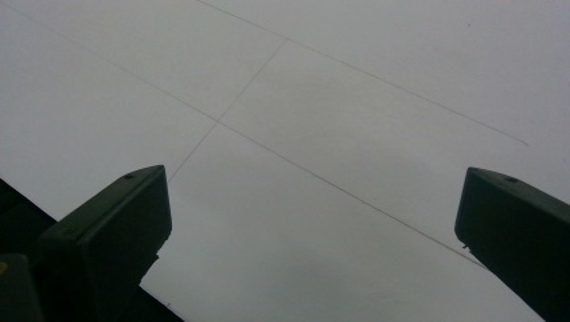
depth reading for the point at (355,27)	0.243 m.
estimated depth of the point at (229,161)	0.195 m.
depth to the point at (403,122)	0.204 m.
